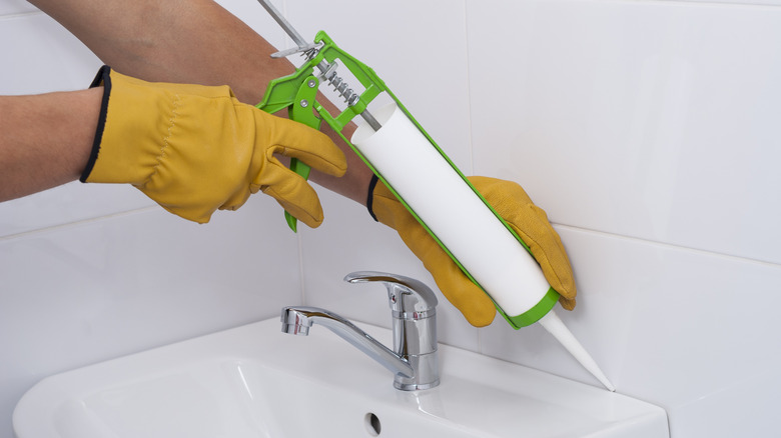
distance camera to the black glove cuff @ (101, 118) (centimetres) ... 89.6
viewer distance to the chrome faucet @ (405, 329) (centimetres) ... 110.7
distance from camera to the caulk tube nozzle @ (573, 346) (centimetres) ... 101.4
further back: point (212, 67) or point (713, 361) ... point (212, 67)
